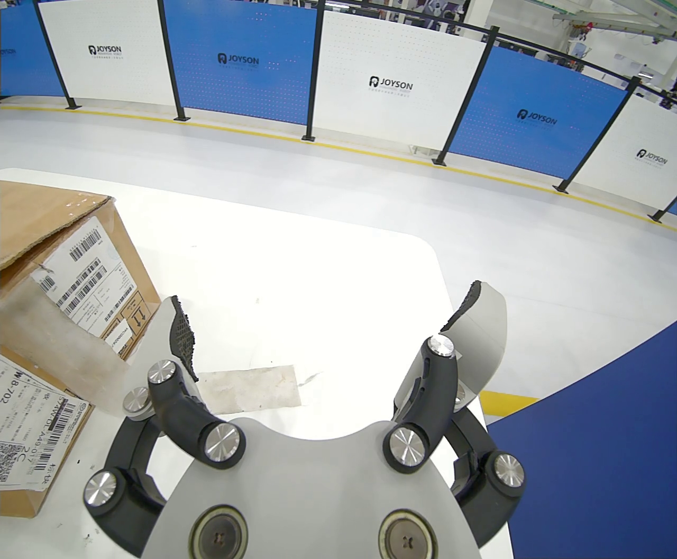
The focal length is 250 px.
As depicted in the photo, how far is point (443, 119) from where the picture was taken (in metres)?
2.34

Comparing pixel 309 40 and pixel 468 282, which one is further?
pixel 309 40

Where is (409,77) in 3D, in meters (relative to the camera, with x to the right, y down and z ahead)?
(0.823, -1.784, 2.159)

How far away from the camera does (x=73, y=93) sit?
8.537ft

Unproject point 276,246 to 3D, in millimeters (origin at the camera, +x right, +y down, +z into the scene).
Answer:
(-77, -50, 451)

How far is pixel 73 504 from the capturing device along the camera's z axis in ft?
0.67

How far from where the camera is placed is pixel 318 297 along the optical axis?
0.39 metres

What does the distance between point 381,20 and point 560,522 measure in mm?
3013

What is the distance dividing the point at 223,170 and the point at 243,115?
104.7cm

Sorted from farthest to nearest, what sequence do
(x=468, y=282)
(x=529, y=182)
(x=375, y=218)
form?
(x=529, y=182) → (x=375, y=218) → (x=468, y=282)

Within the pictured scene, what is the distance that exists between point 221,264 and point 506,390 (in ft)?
4.00

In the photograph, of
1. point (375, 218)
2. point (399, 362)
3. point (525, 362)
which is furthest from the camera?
point (375, 218)

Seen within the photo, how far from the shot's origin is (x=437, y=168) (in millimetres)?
2467

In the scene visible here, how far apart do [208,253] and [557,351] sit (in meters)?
1.61

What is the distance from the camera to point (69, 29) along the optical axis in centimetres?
217.1

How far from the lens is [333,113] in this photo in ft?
8.07

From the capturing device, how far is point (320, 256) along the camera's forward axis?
1.463ft

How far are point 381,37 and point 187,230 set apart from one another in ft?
8.48

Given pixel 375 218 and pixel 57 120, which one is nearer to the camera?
pixel 375 218

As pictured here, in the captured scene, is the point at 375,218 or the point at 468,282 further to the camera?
the point at 375,218

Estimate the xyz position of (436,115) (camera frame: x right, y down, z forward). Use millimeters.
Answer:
(1137, -1549, 2328)

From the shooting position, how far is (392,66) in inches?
83.74

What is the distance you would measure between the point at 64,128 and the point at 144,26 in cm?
120.5
